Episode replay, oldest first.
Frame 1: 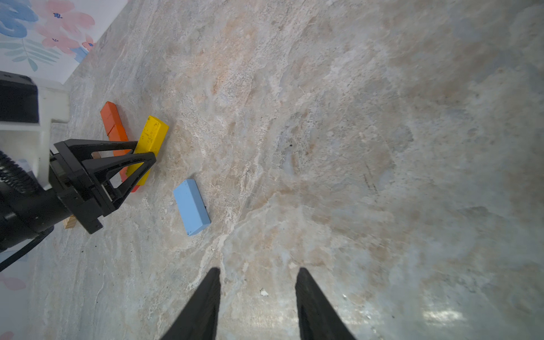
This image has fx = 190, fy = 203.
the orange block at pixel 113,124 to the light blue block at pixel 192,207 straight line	24.3 centimetres
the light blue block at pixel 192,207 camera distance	23.5 centimetres
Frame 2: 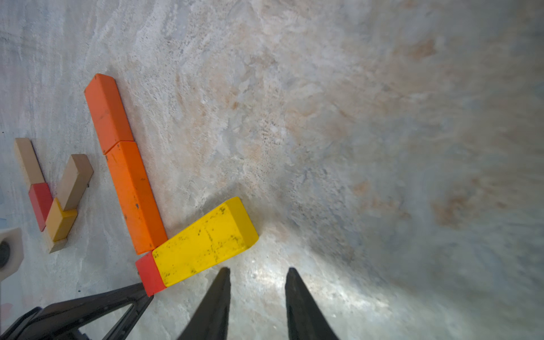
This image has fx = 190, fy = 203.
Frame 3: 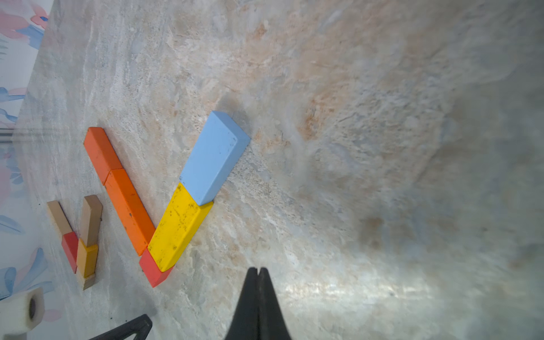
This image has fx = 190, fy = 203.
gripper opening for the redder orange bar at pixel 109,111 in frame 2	3.1 centimetres
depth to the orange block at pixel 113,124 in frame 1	34.4 centimetres
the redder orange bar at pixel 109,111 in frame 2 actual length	6.0 centimetres
